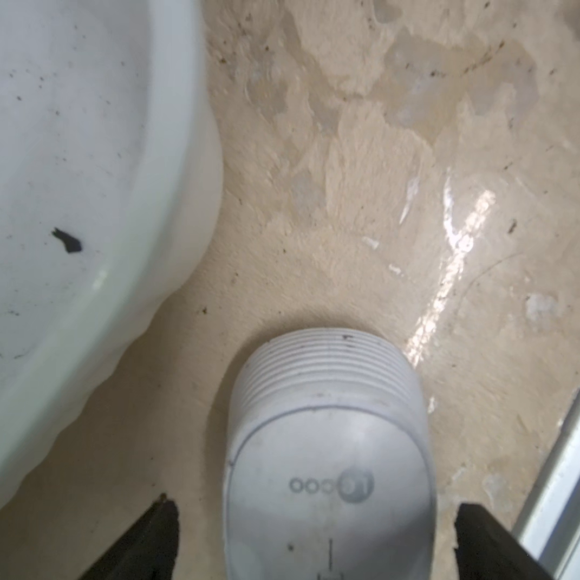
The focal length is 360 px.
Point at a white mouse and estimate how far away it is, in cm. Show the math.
Position in the image: (328, 494)
Edges: (223, 488), (435, 488)
Size in the image = 435 - 223 = 212 px
Physical size ~ 4.9 cm
Distance from the camera = focal length * physical size / size in the image = 360 * 4.9 / 212 = 8.3 cm
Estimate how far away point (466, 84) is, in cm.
10.5
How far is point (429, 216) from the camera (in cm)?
10.9
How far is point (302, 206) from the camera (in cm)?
10.7
